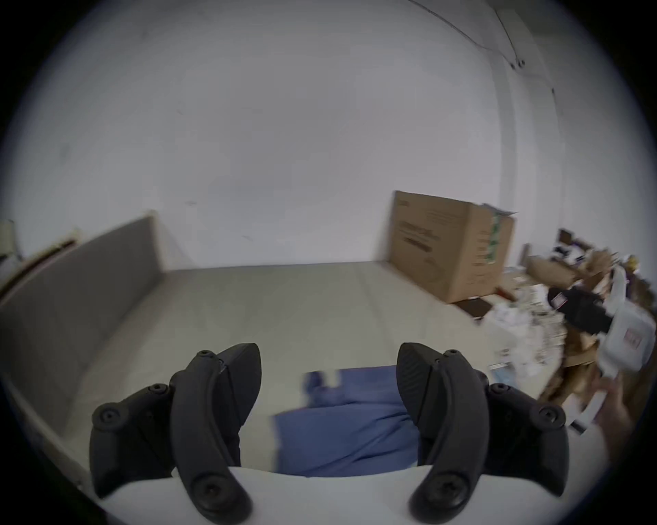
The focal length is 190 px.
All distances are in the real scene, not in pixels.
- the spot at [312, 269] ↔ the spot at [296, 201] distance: 412 mm
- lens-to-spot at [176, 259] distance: 959 mm
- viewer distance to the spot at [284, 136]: 910 mm
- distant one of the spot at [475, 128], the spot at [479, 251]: the spot at [475, 128]
